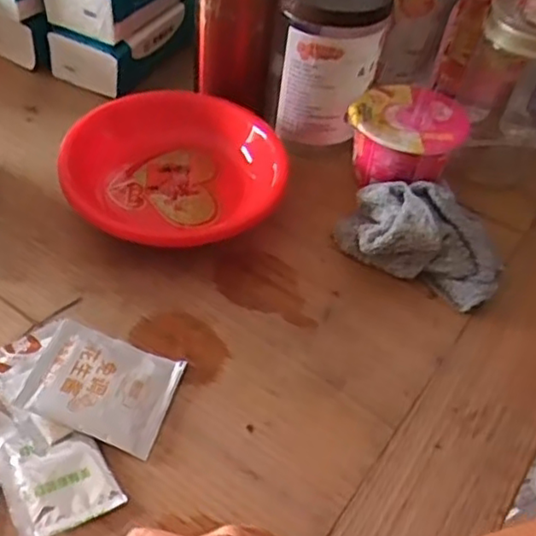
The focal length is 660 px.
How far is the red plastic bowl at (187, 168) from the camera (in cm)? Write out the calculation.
Endpoints: (57, 168), (290, 168)
Actual size ≈ 20.1 cm
Size in pixels = 290 - 57 = 233 px
Depth = focal length * actual size / size in pixels = 660 * 20.1 / 233 = 56.9 cm
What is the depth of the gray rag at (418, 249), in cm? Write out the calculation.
Endpoints: (356, 199), (501, 272)
Actual size ≈ 13.2 cm
Size in pixels = sqrt((501 - 356)^2 + (272 - 199)^2) = 162 px
Depth = focal length * actual size / size in pixels = 660 * 13.2 / 162 = 53.8 cm
